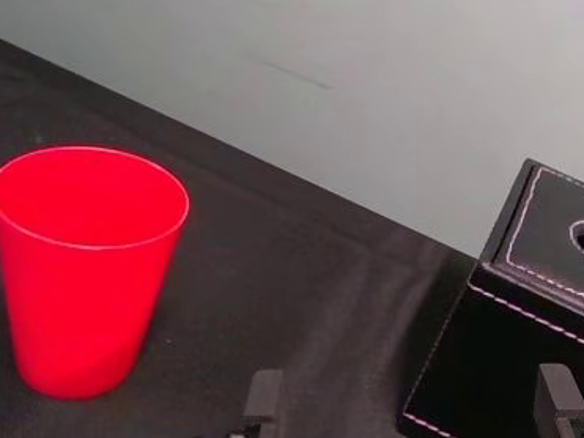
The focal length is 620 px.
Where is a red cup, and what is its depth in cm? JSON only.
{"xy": [87, 271], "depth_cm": 19.5}
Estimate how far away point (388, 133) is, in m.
0.717
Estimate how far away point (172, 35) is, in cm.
75.4
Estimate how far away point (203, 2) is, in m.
0.725
